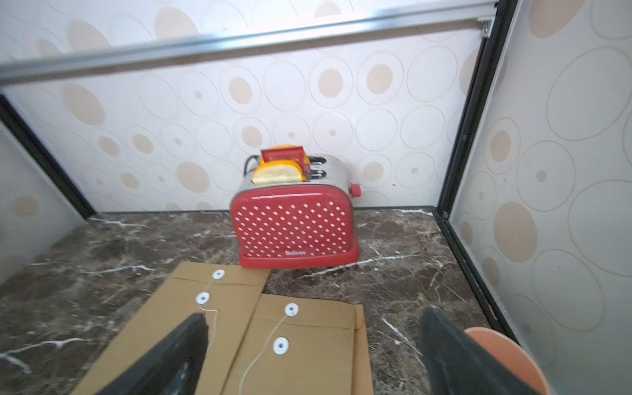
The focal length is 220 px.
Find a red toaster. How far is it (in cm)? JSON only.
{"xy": [293, 221], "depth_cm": 42.9}
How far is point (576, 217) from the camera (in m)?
0.30
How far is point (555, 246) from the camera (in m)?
0.33
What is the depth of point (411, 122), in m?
0.55
